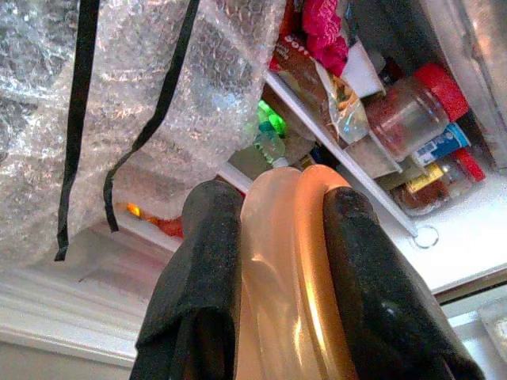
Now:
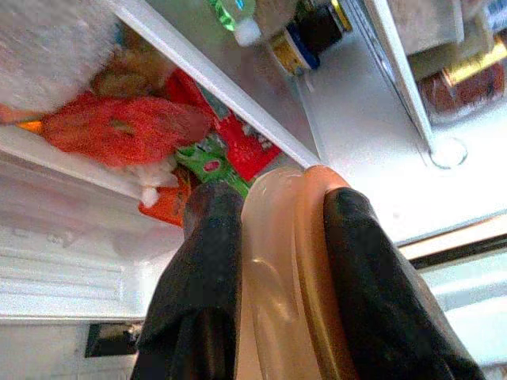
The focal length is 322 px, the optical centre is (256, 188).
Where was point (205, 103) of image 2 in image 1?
hidden
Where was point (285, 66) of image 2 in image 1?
hidden
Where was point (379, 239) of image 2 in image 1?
on the gripper
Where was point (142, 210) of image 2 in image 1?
hidden
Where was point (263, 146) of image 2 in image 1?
hidden
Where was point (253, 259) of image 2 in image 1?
moved
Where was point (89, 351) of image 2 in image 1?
out of view
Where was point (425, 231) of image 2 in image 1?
hidden
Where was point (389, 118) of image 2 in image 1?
hidden
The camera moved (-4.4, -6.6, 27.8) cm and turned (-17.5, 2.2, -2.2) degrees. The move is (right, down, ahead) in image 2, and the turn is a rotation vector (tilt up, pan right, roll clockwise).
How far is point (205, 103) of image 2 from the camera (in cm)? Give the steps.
In image 1: hidden, so can't triangulate
Estimated depth ≈ 41.3 cm
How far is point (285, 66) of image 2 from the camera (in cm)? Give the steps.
In image 1: hidden, so can't triangulate
Estimated depth ≈ 56.5 cm
